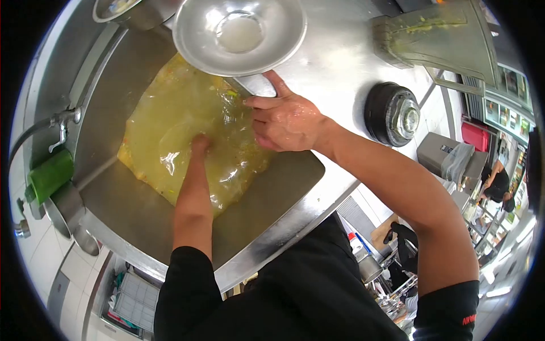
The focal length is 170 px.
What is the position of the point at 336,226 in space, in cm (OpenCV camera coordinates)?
(21.3, 19.6, 56.2)

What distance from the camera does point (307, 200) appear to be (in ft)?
1.22

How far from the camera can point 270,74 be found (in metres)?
0.24

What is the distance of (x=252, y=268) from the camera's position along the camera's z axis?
17.35 inches

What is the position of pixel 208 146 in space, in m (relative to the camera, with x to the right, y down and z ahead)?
(-0.218, -0.079, 0.538)

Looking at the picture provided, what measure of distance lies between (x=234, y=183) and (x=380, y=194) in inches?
19.39

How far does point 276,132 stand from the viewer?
0.864ft

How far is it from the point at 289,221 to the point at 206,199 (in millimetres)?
196

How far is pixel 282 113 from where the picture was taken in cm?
25.7

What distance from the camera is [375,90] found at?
28.3 cm

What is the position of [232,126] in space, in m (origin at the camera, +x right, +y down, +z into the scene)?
(-0.139, -0.142, 0.540)

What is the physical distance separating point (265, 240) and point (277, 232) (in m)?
0.04

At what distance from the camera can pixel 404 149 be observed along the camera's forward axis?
57.70 inches

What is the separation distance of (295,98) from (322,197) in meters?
0.22

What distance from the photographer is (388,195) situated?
191mm

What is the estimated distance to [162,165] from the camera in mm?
535
